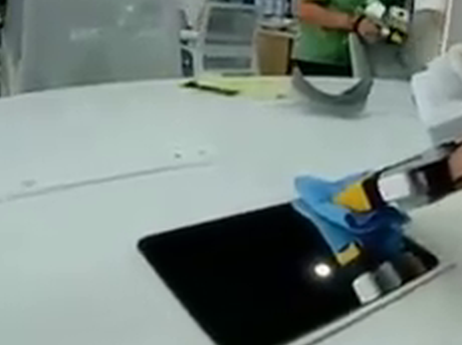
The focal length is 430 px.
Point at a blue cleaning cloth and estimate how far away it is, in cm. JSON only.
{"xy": [370, 229], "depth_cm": 37.7}
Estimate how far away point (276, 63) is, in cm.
407.8
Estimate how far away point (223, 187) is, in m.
0.477
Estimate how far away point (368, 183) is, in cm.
37.0
